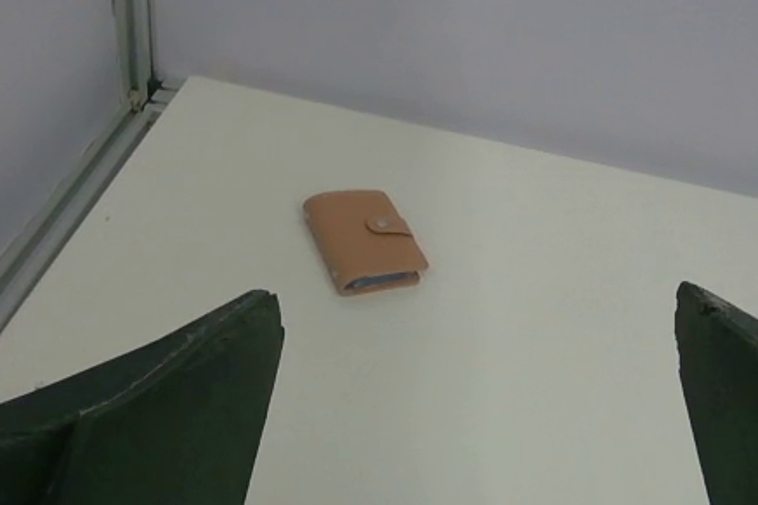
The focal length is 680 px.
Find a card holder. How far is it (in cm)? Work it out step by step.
Location: (366, 245)
Edge pixels: (323, 259), (405, 221)
Span in pixels = √((405 − 323)² + (259 − 221)²) = 90 px
Actual span ≈ 8.0 cm
Depth = focal length × actual span ÷ span in pixels = 680 × 8.0 ÷ 90 = 60.4 cm
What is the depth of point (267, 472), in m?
0.416
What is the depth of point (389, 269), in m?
0.548
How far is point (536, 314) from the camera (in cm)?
57.7
